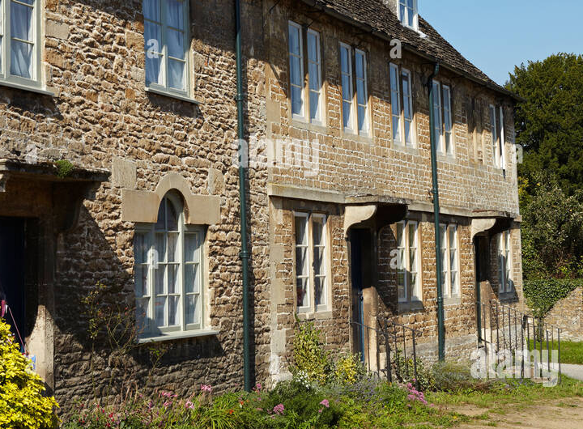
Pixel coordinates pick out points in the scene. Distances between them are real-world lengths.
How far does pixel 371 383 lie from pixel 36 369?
618cm

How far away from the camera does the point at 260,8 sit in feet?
49.0

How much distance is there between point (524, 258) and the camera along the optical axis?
115 ft

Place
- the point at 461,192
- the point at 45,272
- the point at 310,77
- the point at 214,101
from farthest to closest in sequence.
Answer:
the point at 461,192, the point at 310,77, the point at 214,101, the point at 45,272

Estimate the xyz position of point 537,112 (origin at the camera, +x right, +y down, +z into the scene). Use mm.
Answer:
(11076, -4586, 43568)

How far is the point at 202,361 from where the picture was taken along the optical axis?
12967 millimetres

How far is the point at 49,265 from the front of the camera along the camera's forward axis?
34.2ft

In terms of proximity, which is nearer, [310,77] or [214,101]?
[214,101]

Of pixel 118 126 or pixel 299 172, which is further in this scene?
pixel 299 172

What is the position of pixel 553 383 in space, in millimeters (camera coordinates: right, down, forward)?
(5070, 3266, 18839)

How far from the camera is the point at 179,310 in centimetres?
1271

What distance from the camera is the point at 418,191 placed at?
19.9 m

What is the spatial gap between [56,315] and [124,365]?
52.5 inches

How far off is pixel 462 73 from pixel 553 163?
71.9ft

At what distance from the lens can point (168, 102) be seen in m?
12.6

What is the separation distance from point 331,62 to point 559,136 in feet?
92.6

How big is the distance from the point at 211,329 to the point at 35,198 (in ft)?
12.2

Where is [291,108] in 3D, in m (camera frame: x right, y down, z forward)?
(-0.01, -1.71, 15.56)

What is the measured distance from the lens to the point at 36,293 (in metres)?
10.4

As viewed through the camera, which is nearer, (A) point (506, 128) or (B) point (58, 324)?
(B) point (58, 324)

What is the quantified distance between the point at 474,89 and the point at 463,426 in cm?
1225

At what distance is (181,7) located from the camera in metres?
13.2

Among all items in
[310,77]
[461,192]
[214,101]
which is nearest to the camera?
[214,101]
